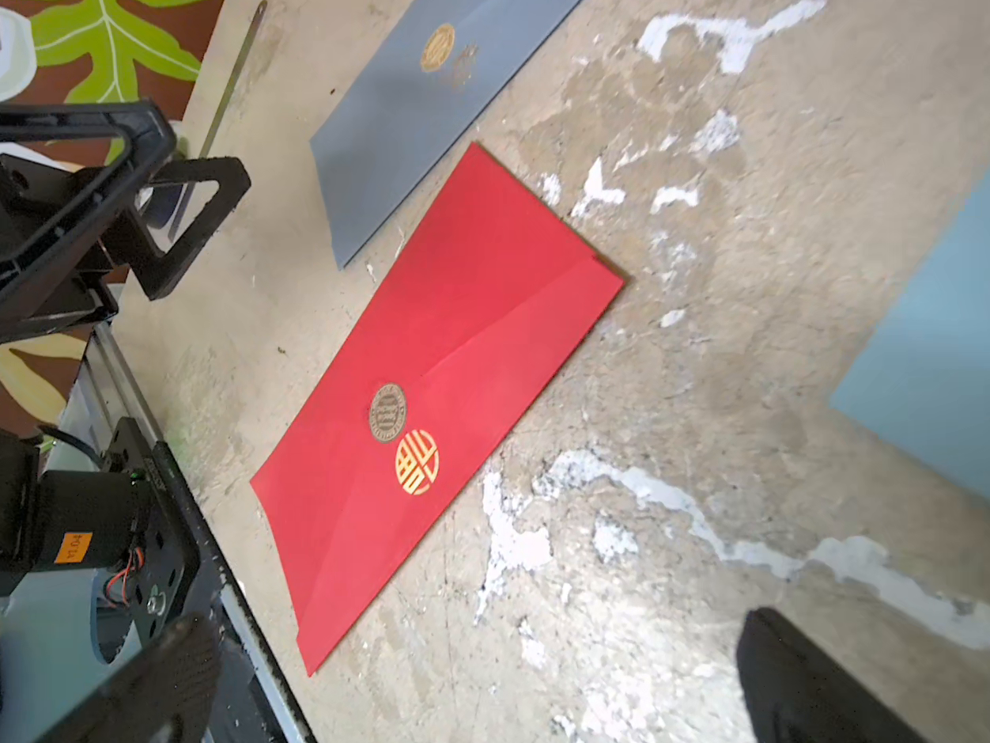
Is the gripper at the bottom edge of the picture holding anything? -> No, there is nothing between its dark fingers.
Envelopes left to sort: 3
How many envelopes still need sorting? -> 3 envelopes
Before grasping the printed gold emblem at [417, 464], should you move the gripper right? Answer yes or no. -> No
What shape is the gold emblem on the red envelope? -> Round
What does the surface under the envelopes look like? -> Worn beige with peeling white patches
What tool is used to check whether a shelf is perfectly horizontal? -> A spirit level
